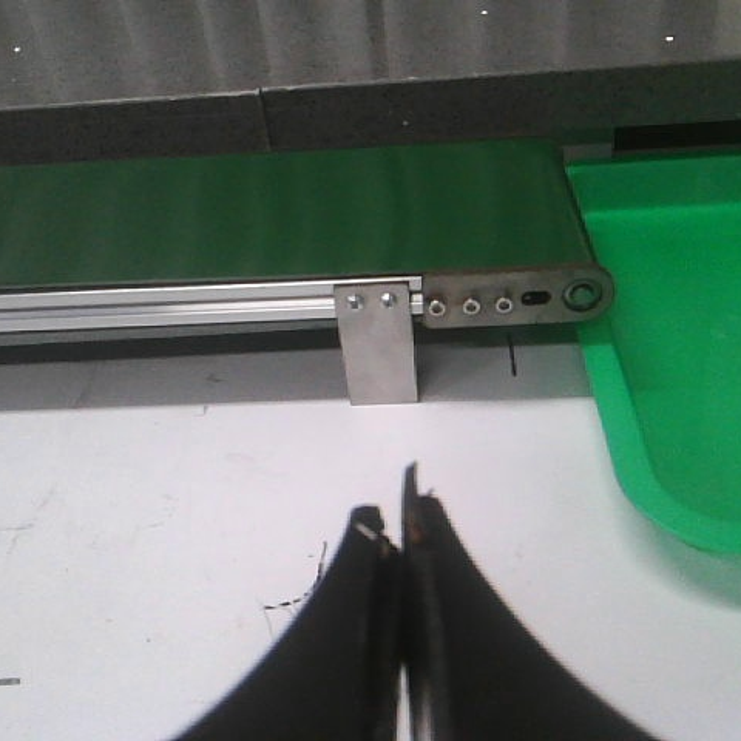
How far off is the green tray seen at (734, 358) from the hand's fingertips?
Answer:
My estimate: 307mm.
